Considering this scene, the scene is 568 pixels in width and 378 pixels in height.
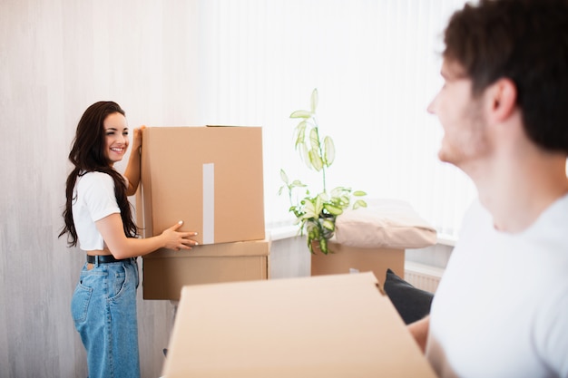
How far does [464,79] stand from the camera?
667 mm

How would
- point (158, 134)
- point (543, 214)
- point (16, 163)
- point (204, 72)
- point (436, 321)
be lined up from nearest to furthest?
point (543, 214), point (436, 321), point (158, 134), point (16, 163), point (204, 72)

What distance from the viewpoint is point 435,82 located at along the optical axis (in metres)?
2.32

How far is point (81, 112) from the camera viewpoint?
1828mm

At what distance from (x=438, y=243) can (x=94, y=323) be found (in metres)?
1.81

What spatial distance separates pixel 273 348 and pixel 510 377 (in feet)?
1.10

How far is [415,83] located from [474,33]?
6.09 feet

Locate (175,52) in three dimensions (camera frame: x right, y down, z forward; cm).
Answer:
(-52, -66, 203)

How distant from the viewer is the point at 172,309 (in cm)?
215

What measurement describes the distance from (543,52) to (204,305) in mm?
598

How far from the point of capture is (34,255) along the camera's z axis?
180 cm

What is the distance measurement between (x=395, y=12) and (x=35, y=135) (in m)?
1.94

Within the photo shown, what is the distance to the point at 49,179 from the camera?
70.7 inches

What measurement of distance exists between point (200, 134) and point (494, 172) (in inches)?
40.1

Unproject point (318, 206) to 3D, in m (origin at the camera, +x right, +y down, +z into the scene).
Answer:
(0.16, 0.08, 1.90)

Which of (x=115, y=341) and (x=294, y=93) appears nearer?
(x=115, y=341)

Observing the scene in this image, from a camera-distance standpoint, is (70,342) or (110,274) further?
(70,342)

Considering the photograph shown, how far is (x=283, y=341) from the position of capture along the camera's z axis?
0.56 metres

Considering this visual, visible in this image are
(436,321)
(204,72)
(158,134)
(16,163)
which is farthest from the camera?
(204,72)

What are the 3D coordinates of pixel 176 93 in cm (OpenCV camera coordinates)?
(-52, -46, 206)

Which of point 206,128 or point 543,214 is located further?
point 206,128

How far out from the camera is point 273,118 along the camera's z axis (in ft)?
7.73

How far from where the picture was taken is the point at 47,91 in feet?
5.73
